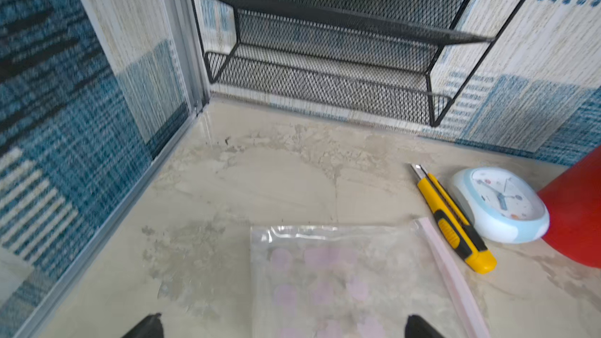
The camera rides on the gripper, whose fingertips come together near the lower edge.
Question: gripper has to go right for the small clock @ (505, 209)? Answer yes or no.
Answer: Yes.

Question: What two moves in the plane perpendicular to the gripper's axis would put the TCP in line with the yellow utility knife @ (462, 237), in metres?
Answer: Shift 0.216 metres to the right and 0.086 metres down.

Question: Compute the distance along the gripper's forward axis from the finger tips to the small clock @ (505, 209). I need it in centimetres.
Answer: The small clock @ (505, 209): 19.5 centimetres.

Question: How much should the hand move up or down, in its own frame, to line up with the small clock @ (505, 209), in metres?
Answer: The up/down offset of the small clock @ (505, 209) from the tool axis, in the tool frame, is 0.063 metres down.

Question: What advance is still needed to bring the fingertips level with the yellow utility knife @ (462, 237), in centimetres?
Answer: About 17.1 centimetres along the axis.

